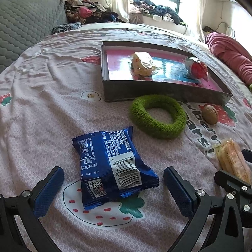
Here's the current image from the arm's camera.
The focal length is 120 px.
The image puts the blue snack packet near (112, 168) at a depth of 9.3 cm.
The Euclidean distance from the surface at (213, 142) to the surface at (113, 60) measures 26.5 cm.
Of the bed sheet near (29, 116) and the surface at (172, 79), the lower depth value goes to the bed sheet near (29, 116).
